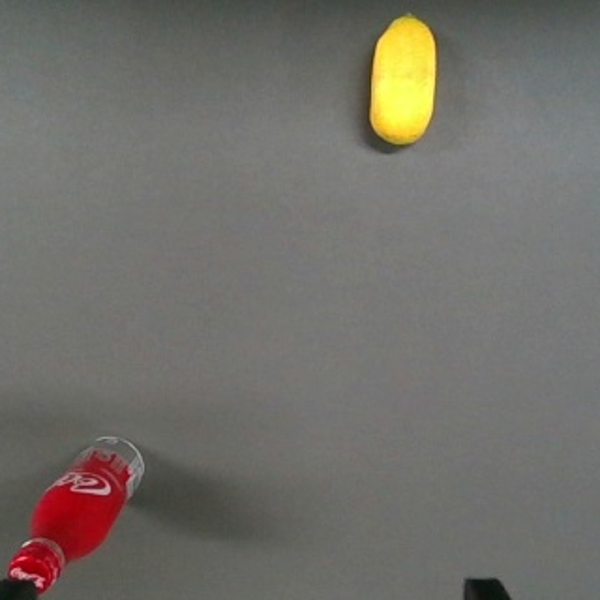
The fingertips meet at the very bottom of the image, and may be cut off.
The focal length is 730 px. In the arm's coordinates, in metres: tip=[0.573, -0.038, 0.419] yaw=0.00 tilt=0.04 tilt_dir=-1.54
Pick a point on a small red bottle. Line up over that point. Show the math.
Small red bottle: pixel (77, 512)
Going straight down, the gripper lands at: (277, 322)
Offset right in the image: about -0.134 m
Offset up in the image: about -0.107 m
Image right, in the arm's axes = (cos(yaw), sin(yaw)) = (cos(0.00), sin(0.00)) = (1.000, 0.000)
Image up, in the arm's axes = (-sin(yaw), cos(yaw)) = (0.000, 1.000)
Move = offset right * image right + offset up * image up = -0.134 * (1.000, 0.000) + (-0.107) * (0.000, 1.000) = (-0.134, -0.107) m
New position = tip + move = (0.573, -0.038) + (-0.134, -0.107) = (0.439, -0.145) m
Length of the move = sqrt((-0.134)^2 + (-0.107)^2) = 0.171 m
Lined up already (within 0.02 m)? 0.171 >= 0.02, so no
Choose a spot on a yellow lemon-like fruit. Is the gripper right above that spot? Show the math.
Yellow lemon-like fruit: pixel (402, 68)
Going straight down, the gripper lands at: (277, 322)
Offset right in the image: about 0.092 m
Offset up in the image: about 0.184 m
Image right, in the arm's axes = (cos(yaw), sin(yaw)) = (cos(0.00), sin(0.00)) = (1.000, 0.000)
Image up, in the arm's axes = (-sin(yaw), cos(yaw)) = (0.000, 1.000)
Move = offset right * image right + offset up * image up = 0.092 * (1.000, 0.000) + 0.184 * (0.000, 1.000) = (0.092, 0.184) m
New position = tip + move = (0.573, -0.038) + (0.092, 0.184) = (0.665, 0.146) m
Length of the move = sqrt(0.092^2 + 0.184^2) = 0.206 m
Lined up (within 0.02 m)? 0.206 >= 0.02, so no
